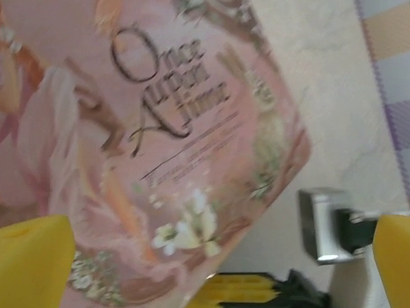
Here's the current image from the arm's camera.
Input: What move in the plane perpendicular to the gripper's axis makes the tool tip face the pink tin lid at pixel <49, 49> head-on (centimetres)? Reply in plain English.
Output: It needs 6.8 cm left and 3.2 cm up.
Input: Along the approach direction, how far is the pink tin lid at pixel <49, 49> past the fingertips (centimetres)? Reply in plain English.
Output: Around 6.3 cm forward.
